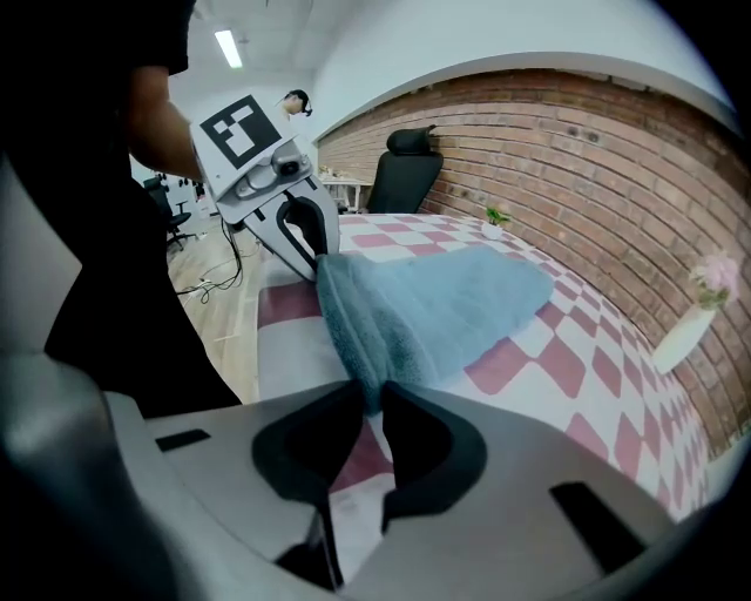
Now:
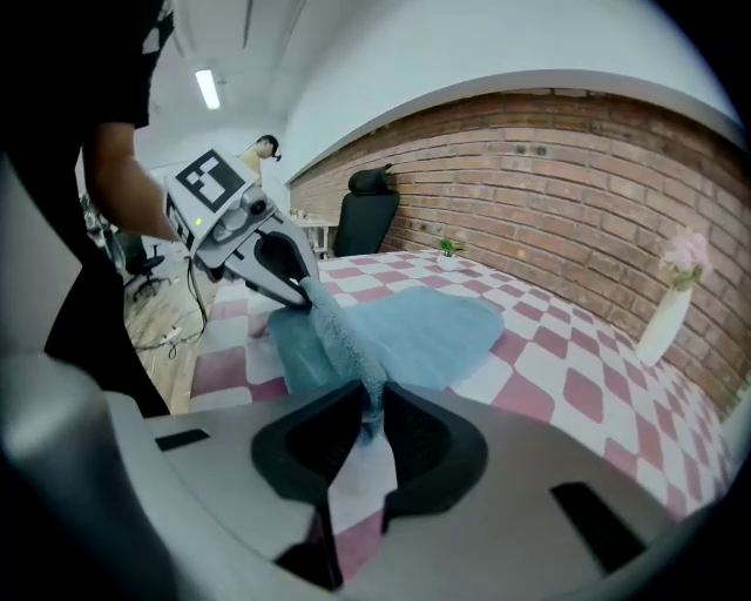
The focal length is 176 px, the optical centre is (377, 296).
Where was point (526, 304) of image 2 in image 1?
[563, 284]
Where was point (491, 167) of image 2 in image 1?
[540, 143]
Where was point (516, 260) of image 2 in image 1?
[556, 241]
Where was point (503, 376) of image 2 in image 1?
[547, 336]
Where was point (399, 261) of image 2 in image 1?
[443, 223]
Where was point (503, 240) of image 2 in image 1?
[546, 218]
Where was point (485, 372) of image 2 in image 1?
[532, 330]
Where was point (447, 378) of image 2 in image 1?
[508, 326]
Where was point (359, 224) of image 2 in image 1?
[397, 185]
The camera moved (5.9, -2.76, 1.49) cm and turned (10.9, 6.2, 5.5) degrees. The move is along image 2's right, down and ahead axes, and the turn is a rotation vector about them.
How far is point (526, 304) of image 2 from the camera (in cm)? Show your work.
In image 1: (563, 284)
Lens distortion: too large to triangulate
Estimated depth ≈ 34.9 cm
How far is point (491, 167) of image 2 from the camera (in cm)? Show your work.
In image 1: (540, 143)
Lens distortion: too large to triangulate
Estimated depth ≈ 50.1 cm
